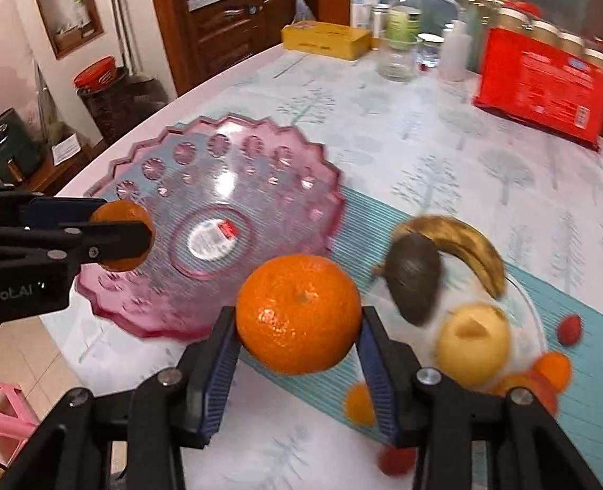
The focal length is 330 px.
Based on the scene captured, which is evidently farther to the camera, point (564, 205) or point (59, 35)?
point (59, 35)

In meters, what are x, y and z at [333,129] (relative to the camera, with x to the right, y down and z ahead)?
(0.048, -0.170, 0.456)

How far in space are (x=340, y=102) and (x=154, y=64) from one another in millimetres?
1207

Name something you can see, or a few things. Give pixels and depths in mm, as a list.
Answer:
- yellow pear (472, 337): 220 mm

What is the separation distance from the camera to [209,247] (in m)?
0.34

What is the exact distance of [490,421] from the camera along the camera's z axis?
6.4 cm

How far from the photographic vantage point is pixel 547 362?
21.5cm

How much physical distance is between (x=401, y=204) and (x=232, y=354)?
0.31 meters

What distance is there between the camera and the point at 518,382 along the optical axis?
0.20 meters

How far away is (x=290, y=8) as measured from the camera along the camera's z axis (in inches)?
61.93

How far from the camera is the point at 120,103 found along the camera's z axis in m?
1.17

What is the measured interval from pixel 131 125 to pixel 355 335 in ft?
5.05

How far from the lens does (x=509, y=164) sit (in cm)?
40.8

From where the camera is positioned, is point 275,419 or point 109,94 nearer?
point 275,419

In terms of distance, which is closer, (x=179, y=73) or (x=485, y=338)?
(x=485, y=338)

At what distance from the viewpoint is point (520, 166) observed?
405mm

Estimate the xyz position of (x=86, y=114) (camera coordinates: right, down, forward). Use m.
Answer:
(-1.078, -0.642, 1.270)

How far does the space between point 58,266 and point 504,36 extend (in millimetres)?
633
